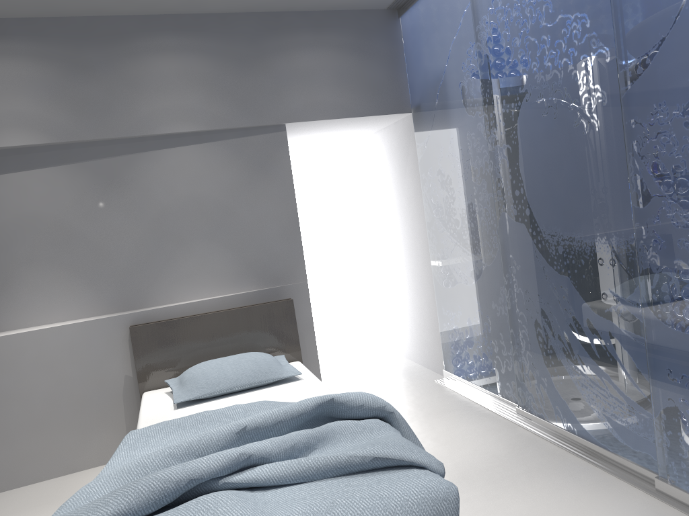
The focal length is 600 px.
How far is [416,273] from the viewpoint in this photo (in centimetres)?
478

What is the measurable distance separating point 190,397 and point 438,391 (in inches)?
71.8

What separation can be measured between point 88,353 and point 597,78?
315 centimetres

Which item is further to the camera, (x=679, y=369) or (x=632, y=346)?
(x=632, y=346)

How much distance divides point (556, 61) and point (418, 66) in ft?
5.05

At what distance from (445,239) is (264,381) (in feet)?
5.32

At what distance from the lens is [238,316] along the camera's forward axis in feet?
12.6

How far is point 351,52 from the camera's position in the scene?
4208mm

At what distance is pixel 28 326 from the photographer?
3.69 metres

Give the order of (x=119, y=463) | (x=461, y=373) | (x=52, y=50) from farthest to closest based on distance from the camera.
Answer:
(x=461, y=373)
(x=52, y=50)
(x=119, y=463)

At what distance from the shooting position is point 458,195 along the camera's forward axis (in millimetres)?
3852

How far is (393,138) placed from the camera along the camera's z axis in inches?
189

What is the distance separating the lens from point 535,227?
3062 millimetres

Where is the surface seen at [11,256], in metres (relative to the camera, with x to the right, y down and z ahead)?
(-2.04, -0.01, 3.65)

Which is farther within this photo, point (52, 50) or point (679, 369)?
point (52, 50)

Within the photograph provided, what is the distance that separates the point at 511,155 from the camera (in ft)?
10.4

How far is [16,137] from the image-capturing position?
3.56 metres

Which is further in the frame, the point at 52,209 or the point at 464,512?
the point at 52,209

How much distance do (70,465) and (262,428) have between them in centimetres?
194

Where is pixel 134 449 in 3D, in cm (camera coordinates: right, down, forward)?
(-89, 81, 252)

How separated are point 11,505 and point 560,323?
3.09m

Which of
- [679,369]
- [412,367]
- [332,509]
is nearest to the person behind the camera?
[332,509]

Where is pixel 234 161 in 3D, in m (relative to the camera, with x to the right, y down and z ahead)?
(-0.74, -0.65, 4.01)
